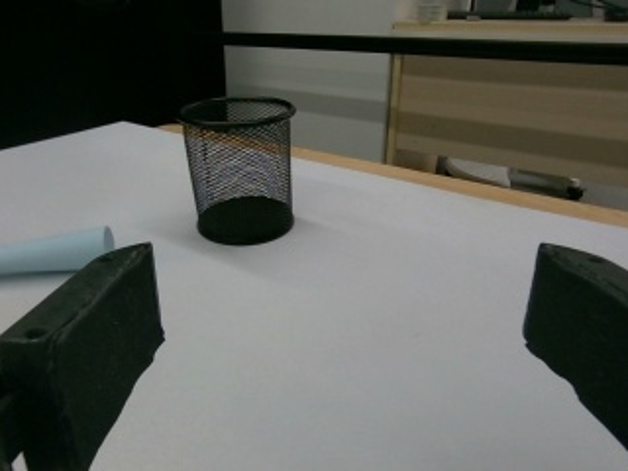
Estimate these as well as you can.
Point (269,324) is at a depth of twenty-five centimetres.
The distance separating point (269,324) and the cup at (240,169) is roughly twelve centimetres.
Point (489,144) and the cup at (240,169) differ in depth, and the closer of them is the cup at (240,169).
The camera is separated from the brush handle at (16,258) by twenty-nine centimetres.
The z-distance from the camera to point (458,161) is two hundred centimetres.
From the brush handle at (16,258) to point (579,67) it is one hundred thirty-seven centimetres.
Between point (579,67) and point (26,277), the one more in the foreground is point (26,277).
